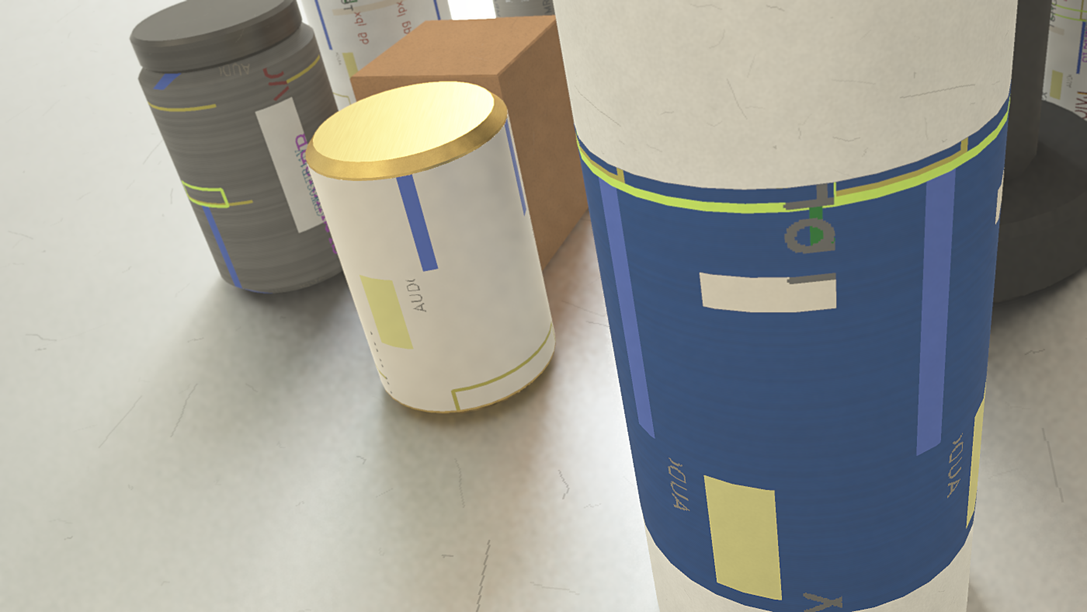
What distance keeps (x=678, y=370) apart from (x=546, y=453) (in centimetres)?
15.8

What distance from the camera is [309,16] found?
0.58 meters

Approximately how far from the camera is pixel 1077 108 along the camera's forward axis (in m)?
0.46

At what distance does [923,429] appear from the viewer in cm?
21.0

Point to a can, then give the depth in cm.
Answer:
[436,243], 34.3 cm

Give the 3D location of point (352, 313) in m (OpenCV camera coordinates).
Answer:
(-0.089, 0.003, 0.465)

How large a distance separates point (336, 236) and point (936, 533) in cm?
22.3

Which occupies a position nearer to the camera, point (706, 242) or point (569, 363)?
point (706, 242)

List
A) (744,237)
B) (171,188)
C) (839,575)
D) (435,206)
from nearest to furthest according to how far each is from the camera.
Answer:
(744,237) < (839,575) < (435,206) < (171,188)

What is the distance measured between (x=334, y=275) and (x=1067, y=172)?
330mm

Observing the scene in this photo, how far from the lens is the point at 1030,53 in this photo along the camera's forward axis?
366mm

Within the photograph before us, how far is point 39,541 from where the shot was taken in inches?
14.58

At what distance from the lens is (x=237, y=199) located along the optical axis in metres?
0.46

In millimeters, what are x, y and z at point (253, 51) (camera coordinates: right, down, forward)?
(-125, -110, 431)

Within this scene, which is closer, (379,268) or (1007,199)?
(379,268)

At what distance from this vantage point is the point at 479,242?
349 millimetres

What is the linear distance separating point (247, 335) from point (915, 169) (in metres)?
0.36

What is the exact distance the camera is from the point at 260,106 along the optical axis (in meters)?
0.44
